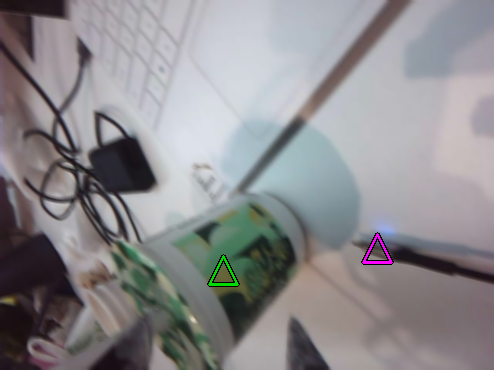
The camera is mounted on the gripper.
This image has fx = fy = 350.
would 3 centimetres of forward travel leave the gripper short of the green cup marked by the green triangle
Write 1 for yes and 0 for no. 1
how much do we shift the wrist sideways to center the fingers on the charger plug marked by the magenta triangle 7.1 centimetres to the right
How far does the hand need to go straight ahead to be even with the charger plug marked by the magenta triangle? 7.5 centimetres
